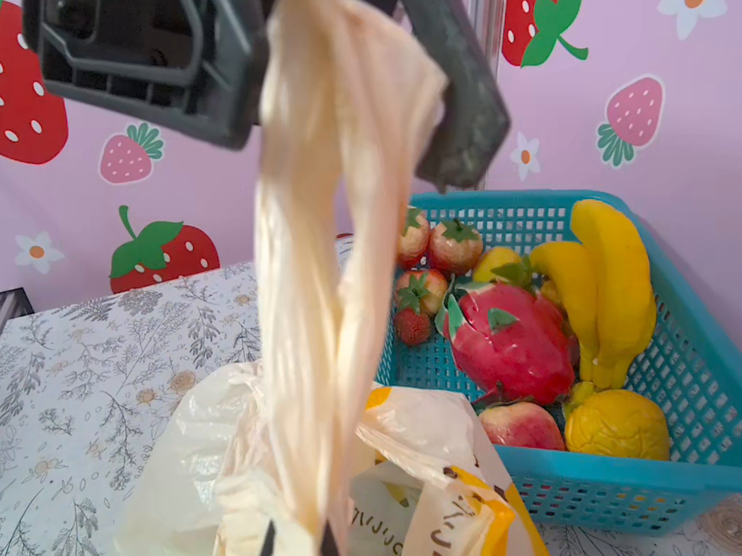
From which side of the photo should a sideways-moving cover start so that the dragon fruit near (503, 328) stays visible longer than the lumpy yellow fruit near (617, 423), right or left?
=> Right
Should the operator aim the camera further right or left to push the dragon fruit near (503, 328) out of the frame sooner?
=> Left
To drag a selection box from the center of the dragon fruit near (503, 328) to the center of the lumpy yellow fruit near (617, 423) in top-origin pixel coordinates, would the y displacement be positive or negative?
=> Positive
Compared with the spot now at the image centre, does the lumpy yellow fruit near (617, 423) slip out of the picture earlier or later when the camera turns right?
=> Later
